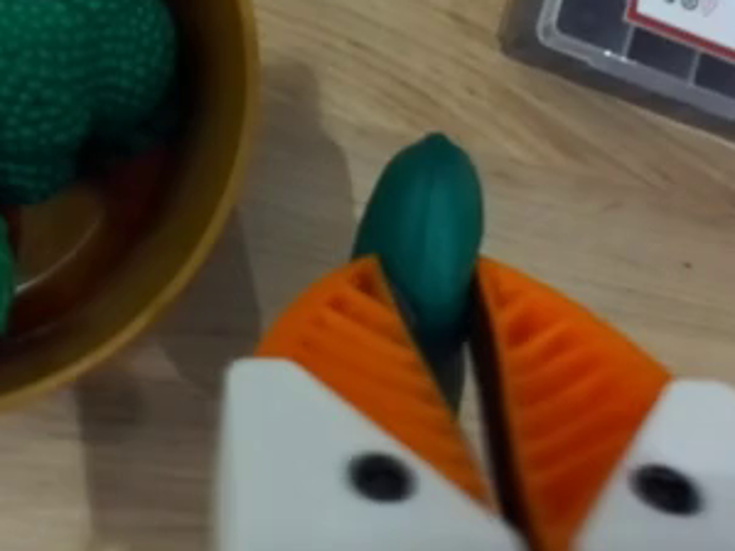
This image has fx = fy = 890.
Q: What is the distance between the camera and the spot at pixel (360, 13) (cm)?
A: Close to 29.1 centimeters.
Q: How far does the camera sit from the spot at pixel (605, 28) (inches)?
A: I'd say 11.3 inches.
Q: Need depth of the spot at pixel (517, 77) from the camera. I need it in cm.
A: 31.3 centimeters.
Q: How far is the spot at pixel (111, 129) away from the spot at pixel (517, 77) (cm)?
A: Close to 16.0 centimeters.
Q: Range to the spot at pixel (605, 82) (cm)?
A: 30.8 centimeters.
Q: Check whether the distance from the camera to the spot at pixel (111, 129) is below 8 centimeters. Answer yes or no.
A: No.
